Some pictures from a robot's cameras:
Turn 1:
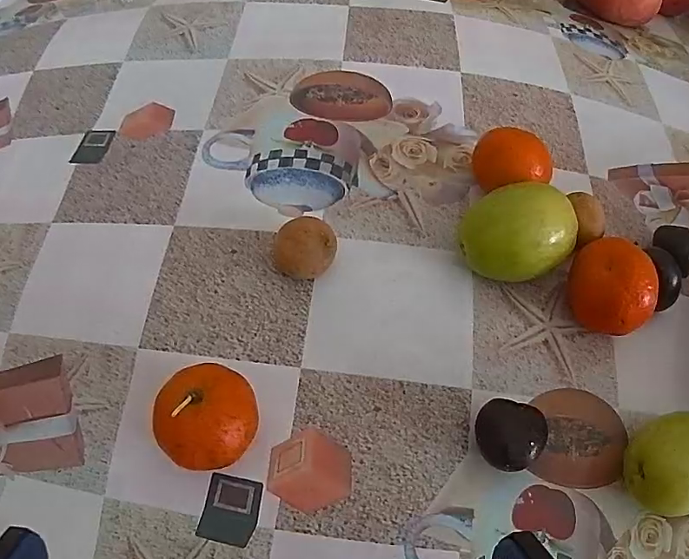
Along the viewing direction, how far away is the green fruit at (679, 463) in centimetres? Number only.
15.3

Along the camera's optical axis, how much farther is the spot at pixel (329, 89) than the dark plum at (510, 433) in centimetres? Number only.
10.6

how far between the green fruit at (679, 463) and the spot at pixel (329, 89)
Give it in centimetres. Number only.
23.7

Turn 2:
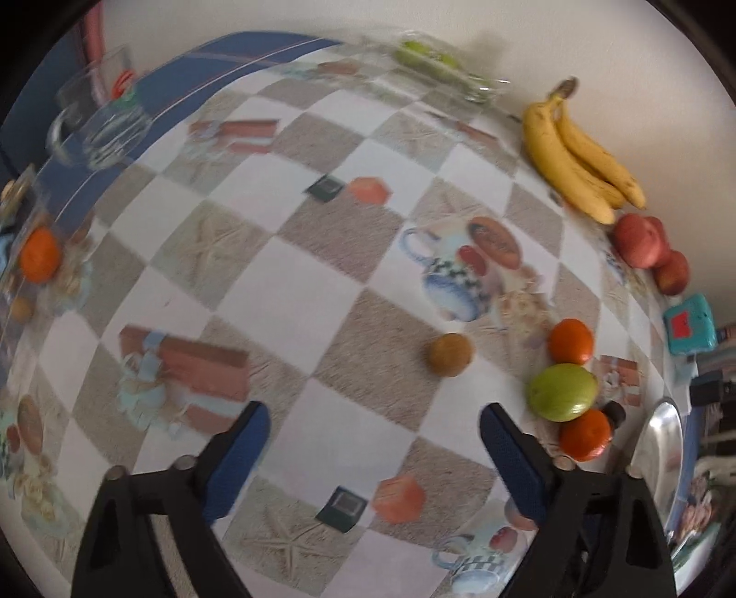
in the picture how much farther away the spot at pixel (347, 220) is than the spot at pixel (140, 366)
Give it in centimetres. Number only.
5.4

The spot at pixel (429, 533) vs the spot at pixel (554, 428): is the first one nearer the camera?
yes

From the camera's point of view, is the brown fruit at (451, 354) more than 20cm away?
no

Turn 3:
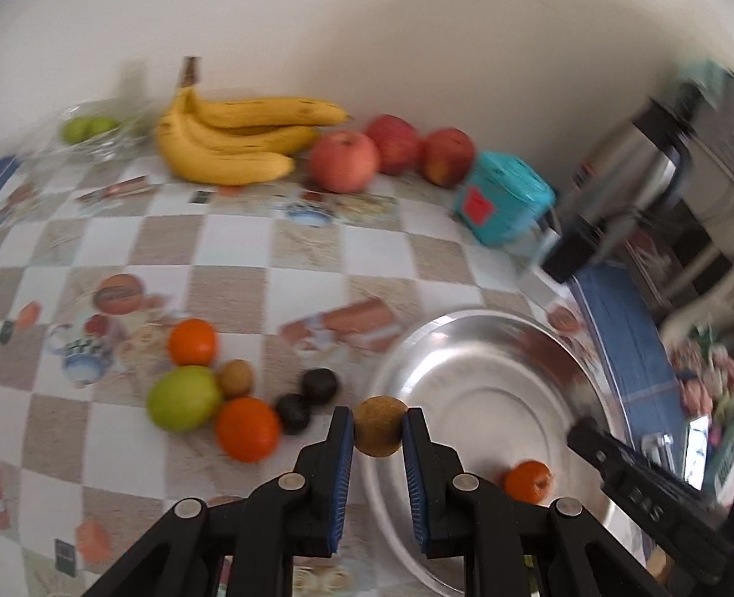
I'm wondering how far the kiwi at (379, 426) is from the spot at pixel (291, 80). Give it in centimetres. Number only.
42.3

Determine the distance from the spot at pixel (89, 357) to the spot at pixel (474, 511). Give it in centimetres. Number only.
26.7

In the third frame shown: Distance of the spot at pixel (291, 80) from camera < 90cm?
yes

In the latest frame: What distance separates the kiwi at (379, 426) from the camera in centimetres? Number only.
11.7

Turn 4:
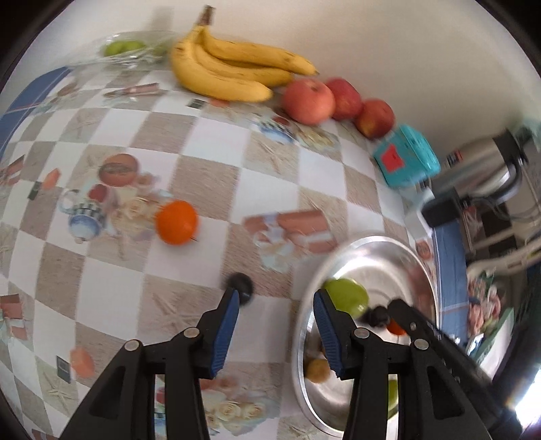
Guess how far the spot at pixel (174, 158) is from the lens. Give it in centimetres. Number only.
18.3

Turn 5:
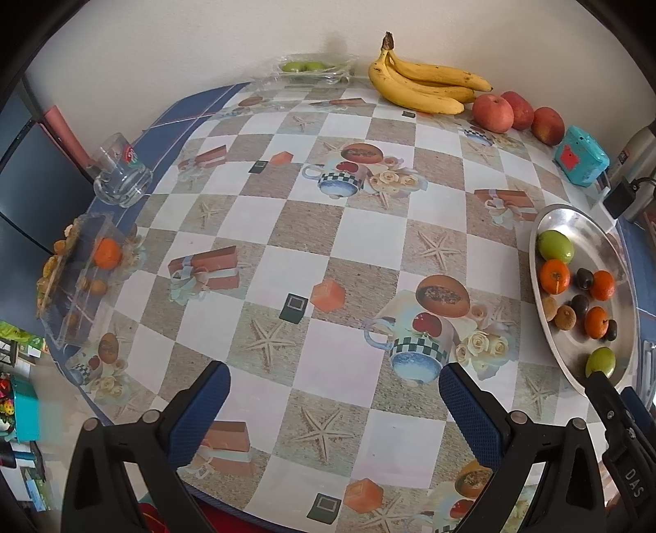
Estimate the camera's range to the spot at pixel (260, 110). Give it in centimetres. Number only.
34.6

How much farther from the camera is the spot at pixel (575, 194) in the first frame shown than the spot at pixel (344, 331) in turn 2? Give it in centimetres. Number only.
6.6

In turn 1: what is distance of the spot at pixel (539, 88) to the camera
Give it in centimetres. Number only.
28.2

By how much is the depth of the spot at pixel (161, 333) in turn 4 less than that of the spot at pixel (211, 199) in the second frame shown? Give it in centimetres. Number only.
2.2

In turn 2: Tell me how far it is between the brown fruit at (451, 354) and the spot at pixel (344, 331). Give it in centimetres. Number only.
5.9

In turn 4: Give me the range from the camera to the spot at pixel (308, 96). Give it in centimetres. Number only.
21.9

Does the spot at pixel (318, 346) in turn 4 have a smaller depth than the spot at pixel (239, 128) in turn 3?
yes

